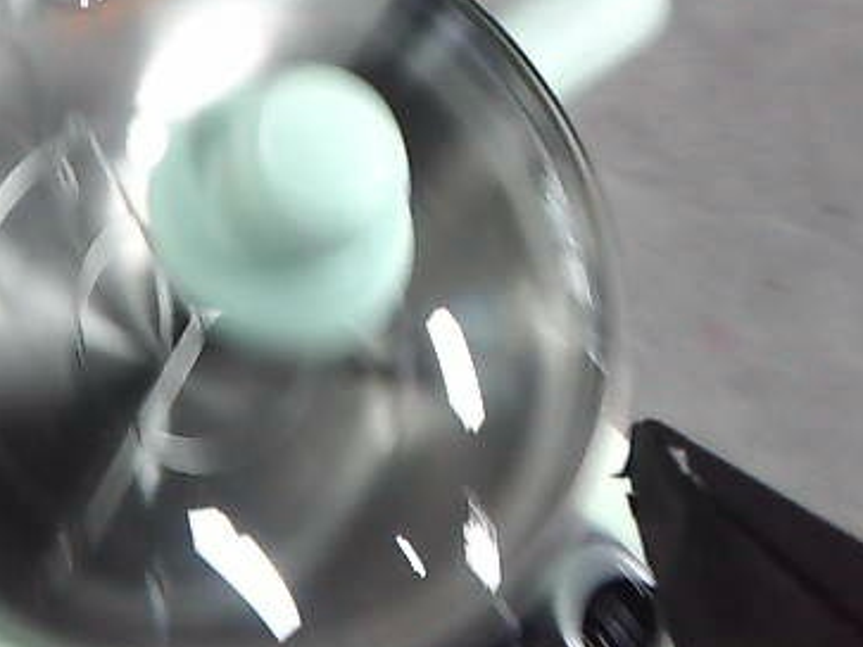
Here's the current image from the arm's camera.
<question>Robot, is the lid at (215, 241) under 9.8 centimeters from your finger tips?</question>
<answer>yep</answer>
